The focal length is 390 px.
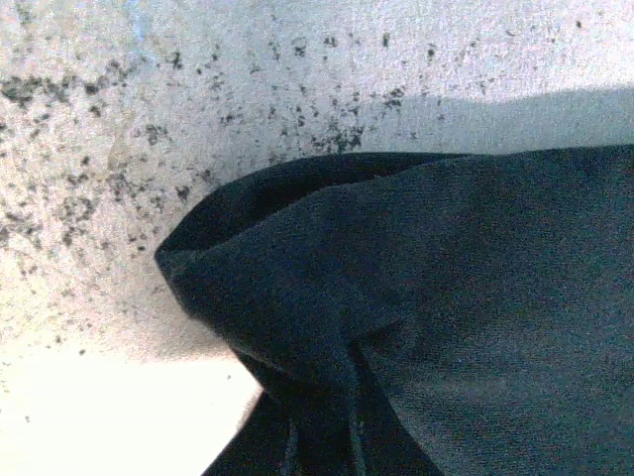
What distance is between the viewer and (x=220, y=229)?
88 mm

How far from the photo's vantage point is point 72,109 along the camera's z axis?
3.26 inches

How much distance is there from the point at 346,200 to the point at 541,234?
0.06m

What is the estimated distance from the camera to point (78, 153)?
85 mm

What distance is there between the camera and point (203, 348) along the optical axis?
98 mm

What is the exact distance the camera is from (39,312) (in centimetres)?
9.0

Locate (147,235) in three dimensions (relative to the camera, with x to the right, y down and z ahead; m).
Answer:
(-0.040, 0.000, 0.090)

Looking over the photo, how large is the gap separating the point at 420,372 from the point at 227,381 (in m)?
0.05

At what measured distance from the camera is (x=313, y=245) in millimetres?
87

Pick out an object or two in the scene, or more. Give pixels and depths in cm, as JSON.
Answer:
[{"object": "dark fabric", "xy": [396, 317], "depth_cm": 10.3}]

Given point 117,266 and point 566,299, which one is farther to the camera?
point 566,299

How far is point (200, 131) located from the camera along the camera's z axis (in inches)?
3.47

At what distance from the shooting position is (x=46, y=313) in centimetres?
9.0

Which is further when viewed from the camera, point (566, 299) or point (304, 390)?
point (566, 299)

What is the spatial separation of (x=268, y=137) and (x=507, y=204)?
0.216 ft

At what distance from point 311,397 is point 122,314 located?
0.173 feet

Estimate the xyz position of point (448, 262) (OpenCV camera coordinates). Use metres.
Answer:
(0.035, 0.007, 0.105)

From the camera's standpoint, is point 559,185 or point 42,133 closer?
point 42,133
